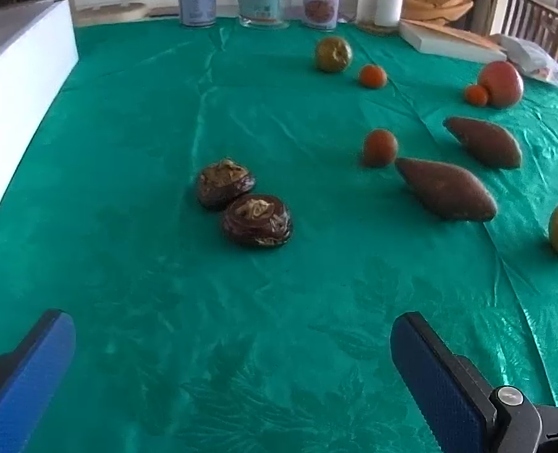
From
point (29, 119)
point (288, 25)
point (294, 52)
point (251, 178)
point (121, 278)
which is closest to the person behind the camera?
point (121, 278)

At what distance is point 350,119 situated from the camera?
1.233ft

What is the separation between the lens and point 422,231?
27.1 centimetres

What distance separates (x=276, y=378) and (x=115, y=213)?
0.160 metres

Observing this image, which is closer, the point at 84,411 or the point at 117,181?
the point at 84,411

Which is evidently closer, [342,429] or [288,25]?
[342,429]

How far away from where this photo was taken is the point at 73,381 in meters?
0.166

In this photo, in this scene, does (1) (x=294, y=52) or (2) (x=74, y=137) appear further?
(1) (x=294, y=52)

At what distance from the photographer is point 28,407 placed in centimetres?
7.1

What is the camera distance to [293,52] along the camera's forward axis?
1.650 feet

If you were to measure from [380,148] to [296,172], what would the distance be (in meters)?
0.074

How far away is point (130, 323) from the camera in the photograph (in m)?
0.197

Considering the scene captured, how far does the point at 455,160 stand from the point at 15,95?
418 mm

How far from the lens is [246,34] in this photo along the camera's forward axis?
0.547 meters

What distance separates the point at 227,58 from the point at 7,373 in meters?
0.479

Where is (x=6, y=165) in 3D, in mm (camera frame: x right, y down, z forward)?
(-227, -49, 258)

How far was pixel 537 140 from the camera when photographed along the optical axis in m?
0.403

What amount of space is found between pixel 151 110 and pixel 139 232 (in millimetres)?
172

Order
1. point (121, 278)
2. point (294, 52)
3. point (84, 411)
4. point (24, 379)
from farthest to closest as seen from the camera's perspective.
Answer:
point (294, 52), point (121, 278), point (84, 411), point (24, 379)

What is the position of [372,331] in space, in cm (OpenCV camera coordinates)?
(5.5, 6.0, 20.9)

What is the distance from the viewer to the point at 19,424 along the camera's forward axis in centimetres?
6.5

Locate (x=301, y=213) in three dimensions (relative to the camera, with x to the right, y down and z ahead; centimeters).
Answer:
(1.6, -0.9, 27.2)

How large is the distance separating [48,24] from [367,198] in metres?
0.381
